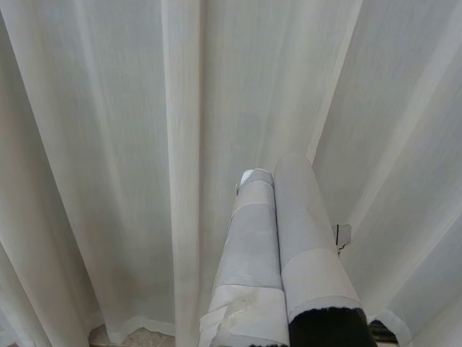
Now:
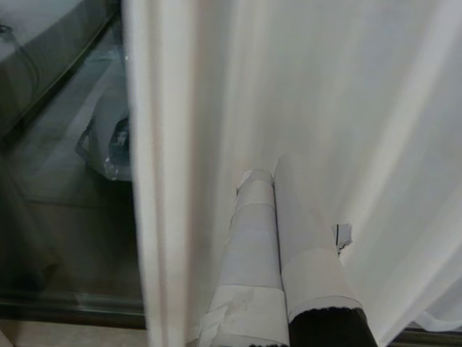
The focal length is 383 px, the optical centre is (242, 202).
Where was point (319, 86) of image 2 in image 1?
[92, 53]
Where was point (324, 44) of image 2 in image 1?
[76, 7]
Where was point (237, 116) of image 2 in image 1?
[34, 87]
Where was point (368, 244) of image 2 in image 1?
[221, 224]
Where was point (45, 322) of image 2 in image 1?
out of view
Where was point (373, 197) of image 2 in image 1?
[172, 168]
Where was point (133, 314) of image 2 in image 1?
hidden
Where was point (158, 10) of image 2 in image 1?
out of view
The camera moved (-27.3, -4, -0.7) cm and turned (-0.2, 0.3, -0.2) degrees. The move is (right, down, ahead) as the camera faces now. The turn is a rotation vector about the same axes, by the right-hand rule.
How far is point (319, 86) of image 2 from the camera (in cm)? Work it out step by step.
Same point in image 1: (92, 53)
Lens distortion: small
Without the rotation = (92, 53) rotated by (0.2, -0.3, 0.2) degrees = (90, 51)
Disparity in x = 90 - 319 = -229 px
Pixels from centre = 90 - 242 = -152 px
Depth = (focal length * move right - pixels from centre * move ahead) / disparity = (383 * (-27.3) - (-152) * (-0.7)) / (-229) = (-10455.9 - 106.4) / (-229) = -10562.3 / (-229) = 46.1 cm
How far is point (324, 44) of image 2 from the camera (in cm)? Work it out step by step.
Same point in image 1: (76, 7)
Lens distortion: small
Without the rotation = (76, 7) rotated by (0.2, -0.3, 0.2) degrees = (74, 4)
Disparity in x = 74 - 324 = -250 px
Pixels from centre = 74 - 242 = -168 px
Depth = (focal length * move right - pixels from centre * move ahead) / disparity = (383 * (-27.3) - (-168) * (-0.7)) / (-250) = (-10455.9 - 117.6) / (-250) = -10573.5 / (-250) = 42.3 cm
